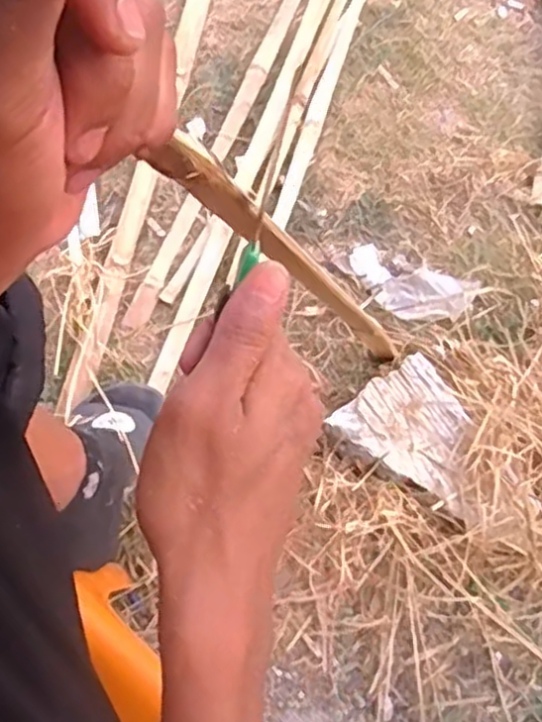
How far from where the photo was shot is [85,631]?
1.468ft

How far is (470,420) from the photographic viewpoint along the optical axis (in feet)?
2.389

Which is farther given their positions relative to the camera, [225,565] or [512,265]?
[512,265]

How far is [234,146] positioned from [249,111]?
0.065m

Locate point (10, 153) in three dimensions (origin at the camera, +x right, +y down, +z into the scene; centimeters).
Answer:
(-5.6, -4.4, 14.6)

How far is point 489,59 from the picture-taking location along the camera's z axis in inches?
39.89

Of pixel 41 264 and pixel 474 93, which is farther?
pixel 474 93

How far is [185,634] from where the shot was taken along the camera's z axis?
0.231m

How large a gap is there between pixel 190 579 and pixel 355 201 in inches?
29.44

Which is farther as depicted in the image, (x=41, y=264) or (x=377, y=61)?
(x=377, y=61)

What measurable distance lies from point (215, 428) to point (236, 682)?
0.085 meters

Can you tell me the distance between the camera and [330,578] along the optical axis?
0.706 m

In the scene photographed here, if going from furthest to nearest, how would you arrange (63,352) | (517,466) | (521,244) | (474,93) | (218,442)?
(474,93)
(521,244)
(63,352)
(517,466)
(218,442)

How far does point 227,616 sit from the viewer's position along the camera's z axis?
23.4 centimetres

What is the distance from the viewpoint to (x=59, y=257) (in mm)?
844

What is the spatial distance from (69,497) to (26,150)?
0.451m

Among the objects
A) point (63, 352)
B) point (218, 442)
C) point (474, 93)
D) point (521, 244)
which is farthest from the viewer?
point (474, 93)

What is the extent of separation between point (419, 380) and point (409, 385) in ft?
0.042

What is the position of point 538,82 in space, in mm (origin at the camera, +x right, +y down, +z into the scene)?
(385, -401, 999)

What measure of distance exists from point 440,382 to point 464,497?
124mm

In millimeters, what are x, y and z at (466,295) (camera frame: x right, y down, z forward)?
(231, -78, 826)

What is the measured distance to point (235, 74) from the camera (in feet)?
3.232

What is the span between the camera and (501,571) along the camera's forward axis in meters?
0.707
